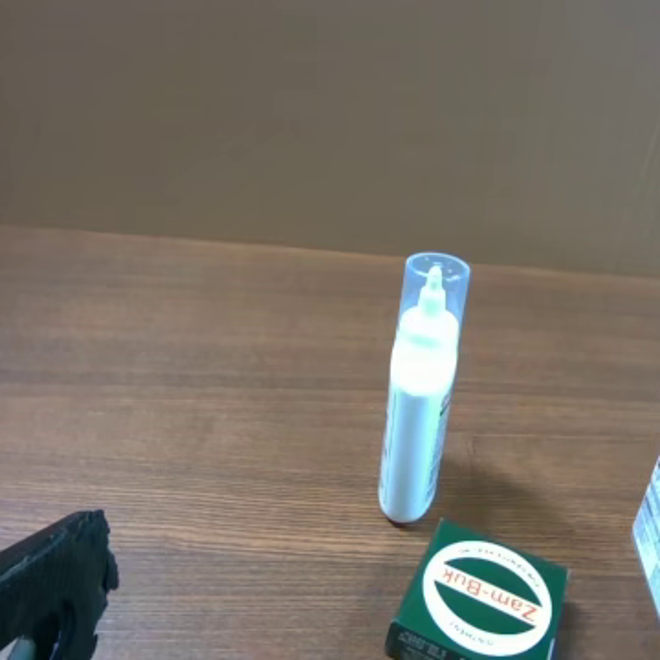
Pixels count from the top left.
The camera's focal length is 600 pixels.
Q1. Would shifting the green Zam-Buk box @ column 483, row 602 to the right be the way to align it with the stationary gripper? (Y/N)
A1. N

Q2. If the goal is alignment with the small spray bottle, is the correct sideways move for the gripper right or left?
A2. right

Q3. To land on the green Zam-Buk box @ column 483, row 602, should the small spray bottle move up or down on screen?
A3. down

